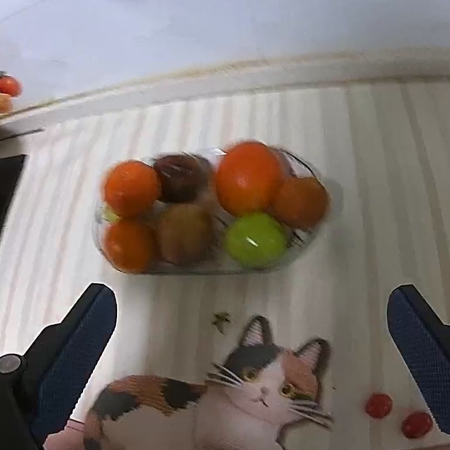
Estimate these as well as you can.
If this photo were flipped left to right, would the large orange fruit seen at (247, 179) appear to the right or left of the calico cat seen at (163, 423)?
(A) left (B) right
(A) left
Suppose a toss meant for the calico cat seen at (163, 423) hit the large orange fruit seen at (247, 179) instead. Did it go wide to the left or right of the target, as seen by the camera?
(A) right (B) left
(A) right
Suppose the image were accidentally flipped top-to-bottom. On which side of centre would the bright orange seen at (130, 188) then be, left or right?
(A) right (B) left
(B) left
